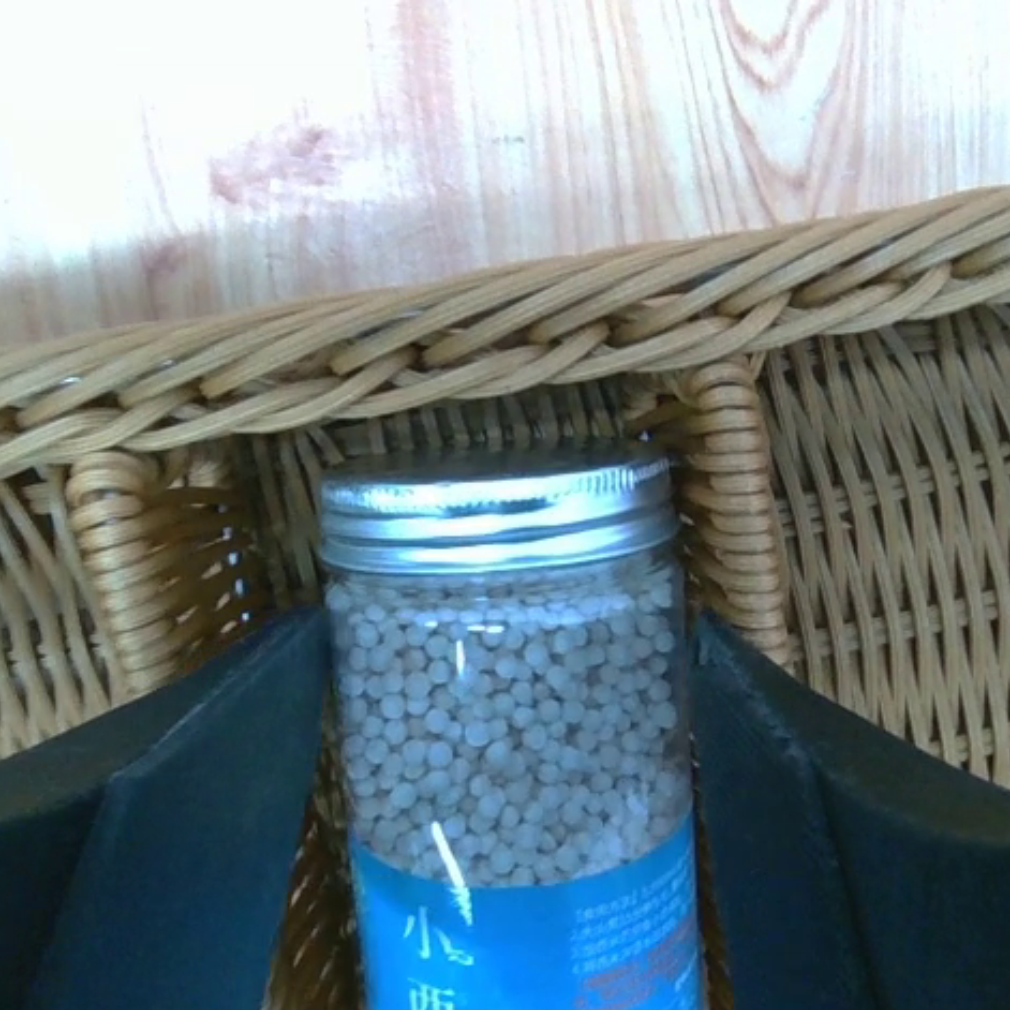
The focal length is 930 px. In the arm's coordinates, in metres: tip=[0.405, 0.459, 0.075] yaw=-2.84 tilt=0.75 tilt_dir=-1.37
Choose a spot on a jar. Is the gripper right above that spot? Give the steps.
Jar: at (502, 595)
Where the gripper would land: (499, 630)
Gap right in the picture ≈ -0.001 m
Gap up in the picture ≈ 0.011 m
Picture right, in the arm's axes = (cos(yaw), sin(yaw)) = (cos(-2.84), sin(-2.84)) = (-0.955, -0.297)
Picture up, in the arm's axes = (-sin(yaw), cos(yaw)) = (0.297, -0.955)
Move = gap right · picture right + gap up · picture up = -0.001 · (-0.955, -0.297) + 0.011 · (0.297, -0.955) = (0.004, -0.010) m
New position = tip + move = (0.405, 0.459) + (0.004, -0.010) = (0.409, 0.449) m
Length of the move = √(0.004² + (-0.010)²) = 0.011 m
Lined up (within 0.02 m)? 0.011 < 0.02, so yes
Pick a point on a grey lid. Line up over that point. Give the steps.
Grey lid: at (496, 509)
Where the gripper would land: (499, 630)
Gap right in the picture ≈ -0.001 m
Gap up in the picture ≈ 0.022 m
Picture right, in the arm's axes = (cos(yaw), sin(yaw)) = (cos(-2.84), sin(-2.84)) = (-0.955, -0.297)
Picture up, in the arm's axes = (-sin(yaw), cos(yaw)) = (0.297, -0.955)
Move = gap right · picture right + gap up · picture up = -0.001 · (-0.955, -0.297) + 0.022 · (0.297, -0.955) = (0.007, -0.021) m
New position = tip + move = (0.405, 0.459) + (0.007, -0.021) = (0.412, 0.438) m
Length of the move = √(0.007² + (-0.021)²) = 0.022 m
Lined up already (within 0.02 m)? 0.022 ≥ 0.02, so no
